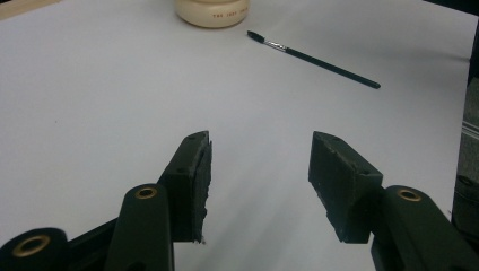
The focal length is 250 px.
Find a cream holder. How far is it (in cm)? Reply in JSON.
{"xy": [207, 14], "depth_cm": 29.9}
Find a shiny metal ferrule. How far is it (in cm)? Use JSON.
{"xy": [280, 47], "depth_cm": 30.3}
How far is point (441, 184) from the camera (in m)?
0.20
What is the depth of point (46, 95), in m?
0.23
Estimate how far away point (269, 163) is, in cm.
20.3
